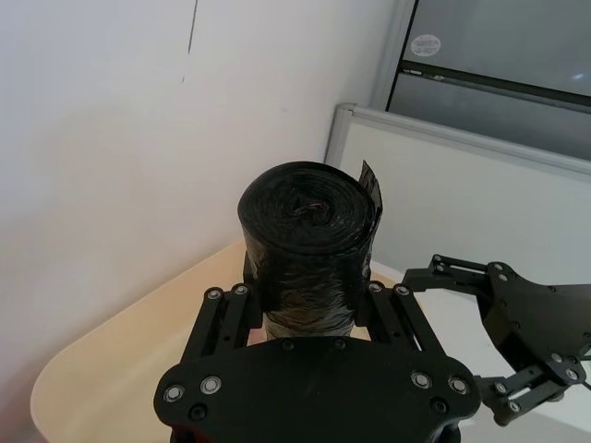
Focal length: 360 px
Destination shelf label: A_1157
Prompt: What depth does the camera see the roll at pixel column 310, row 217 at in m? Reply in plain English.
Response: From the viewpoint of this photo, the roll at pixel column 310, row 217 is 0.13 m away.

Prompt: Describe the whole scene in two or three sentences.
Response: A black gripper in the foreground grasps an upright roll of shiny black plastic, and another black mechanical arm or gripper reaches in from the right. Below is a light wood-coloured surface beside a white wall with a dark mark near the top. A white board with a grey frame stands behind, with dark glass-like panels above it.

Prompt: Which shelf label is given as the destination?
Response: The destination shelf label is A_1157.

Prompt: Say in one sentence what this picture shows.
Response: A black robotic gripper holds a roll of thin black plastic, which looks like bin bags, above a light wood-coloured surface.

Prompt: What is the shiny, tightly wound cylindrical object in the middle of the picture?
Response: It is a roll of thin black plastic, probably bin bags.

